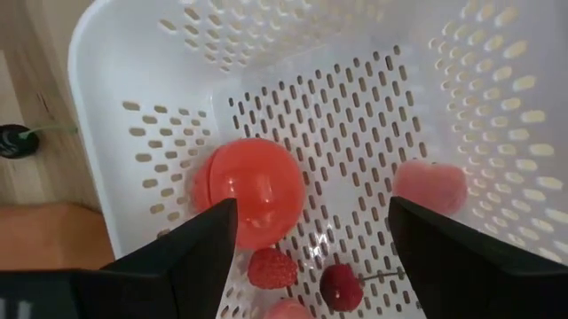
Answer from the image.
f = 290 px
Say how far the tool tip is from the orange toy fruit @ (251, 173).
1.3 inches
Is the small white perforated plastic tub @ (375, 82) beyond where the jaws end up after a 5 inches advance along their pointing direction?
no
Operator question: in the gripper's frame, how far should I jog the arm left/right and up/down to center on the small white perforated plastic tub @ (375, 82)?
1.4 inches right, 1.6 inches up
